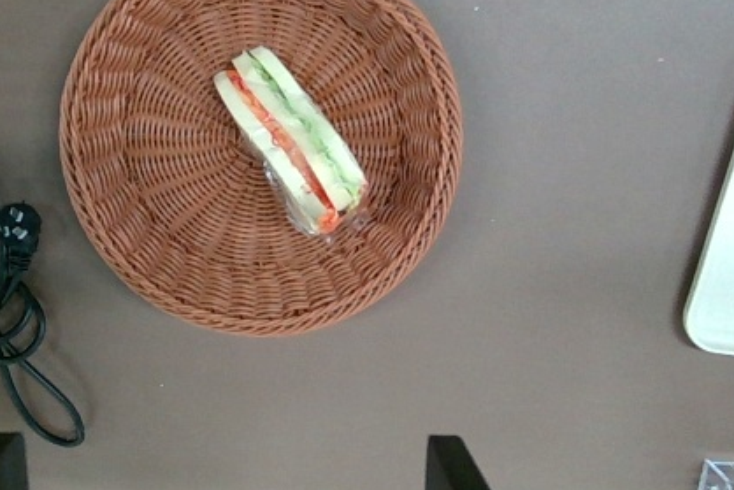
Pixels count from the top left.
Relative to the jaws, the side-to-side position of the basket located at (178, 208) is 0.070m left.
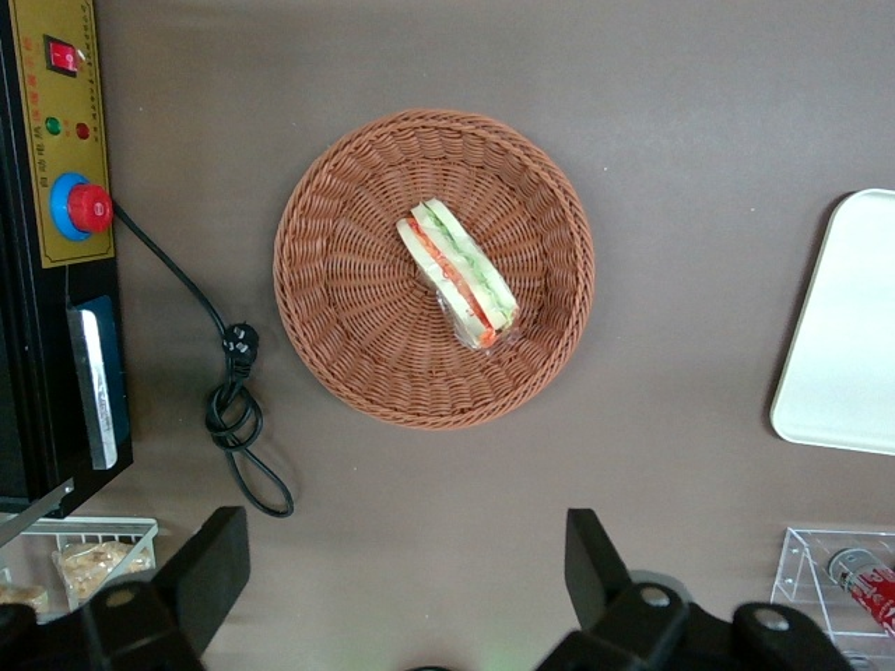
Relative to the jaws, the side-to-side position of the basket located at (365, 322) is 0.072m left.
